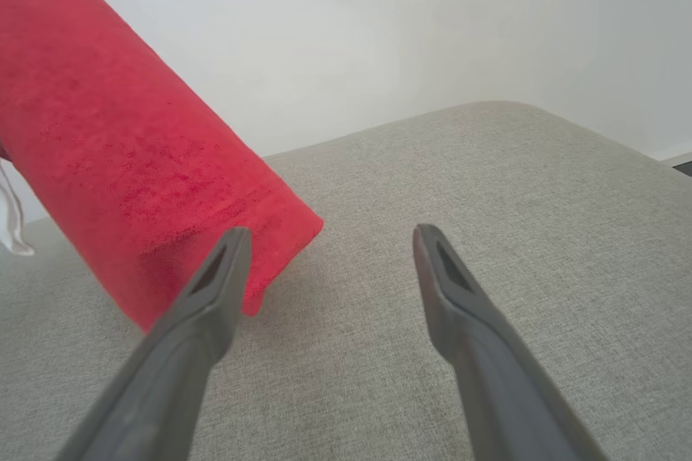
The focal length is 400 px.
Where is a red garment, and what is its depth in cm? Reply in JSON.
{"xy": [143, 176], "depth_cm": 17.2}
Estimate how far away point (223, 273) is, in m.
0.094
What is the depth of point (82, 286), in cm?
29.1
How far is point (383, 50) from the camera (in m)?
0.579
